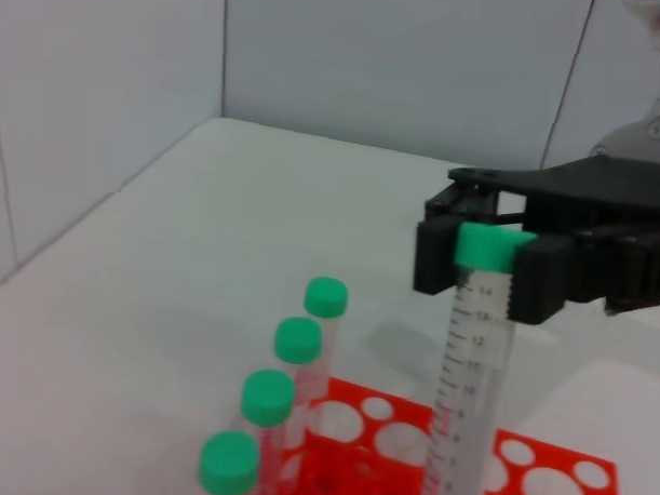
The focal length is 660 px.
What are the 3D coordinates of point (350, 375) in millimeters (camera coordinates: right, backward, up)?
(14, -441, -86)

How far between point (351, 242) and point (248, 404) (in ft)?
1.121

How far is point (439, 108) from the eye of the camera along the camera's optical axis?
2.439ft

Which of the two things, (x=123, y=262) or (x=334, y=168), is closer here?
(x=123, y=262)

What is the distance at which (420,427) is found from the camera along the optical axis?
341 millimetres

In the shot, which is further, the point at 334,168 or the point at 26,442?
the point at 334,168

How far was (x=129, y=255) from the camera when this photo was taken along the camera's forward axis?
52.3cm

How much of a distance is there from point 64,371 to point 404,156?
0.467m

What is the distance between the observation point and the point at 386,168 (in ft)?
2.380

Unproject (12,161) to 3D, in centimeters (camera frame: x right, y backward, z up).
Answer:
(-22.0, -45.7, 6.0)

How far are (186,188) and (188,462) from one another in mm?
318

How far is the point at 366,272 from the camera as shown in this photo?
0.547 metres

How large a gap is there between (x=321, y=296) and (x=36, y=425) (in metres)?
0.188

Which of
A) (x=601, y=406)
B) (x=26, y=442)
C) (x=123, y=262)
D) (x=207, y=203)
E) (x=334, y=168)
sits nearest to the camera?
(x=26, y=442)

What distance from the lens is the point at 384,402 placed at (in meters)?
0.353

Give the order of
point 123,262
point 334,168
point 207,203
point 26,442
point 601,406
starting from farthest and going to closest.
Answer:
point 334,168
point 207,203
point 123,262
point 601,406
point 26,442

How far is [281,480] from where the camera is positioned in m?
0.303

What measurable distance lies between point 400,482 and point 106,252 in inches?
12.38

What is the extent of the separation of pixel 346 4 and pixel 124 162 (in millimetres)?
293

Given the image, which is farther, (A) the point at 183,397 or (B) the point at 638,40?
(B) the point at 638,40

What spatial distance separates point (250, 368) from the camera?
43.4 centimetres

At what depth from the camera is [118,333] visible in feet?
1.460

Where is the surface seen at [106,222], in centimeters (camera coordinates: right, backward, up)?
(-19.0, -55.8, 2.2)
